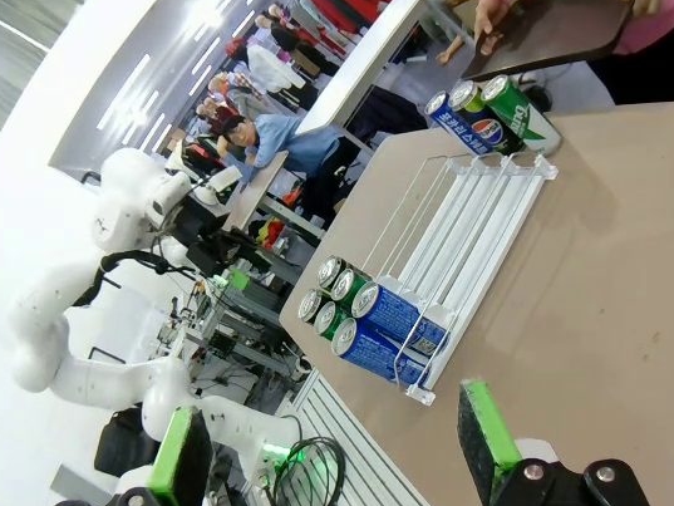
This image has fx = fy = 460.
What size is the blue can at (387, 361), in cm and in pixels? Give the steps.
Actual size ≈ 13.0 cm
Edges: (337, 332), (419, 379)
Size in pixels = √((419 − 337)² + (379 − 332)²) = 95 px
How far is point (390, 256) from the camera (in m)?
0.877
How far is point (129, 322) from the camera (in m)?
2.594
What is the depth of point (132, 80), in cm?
421.4
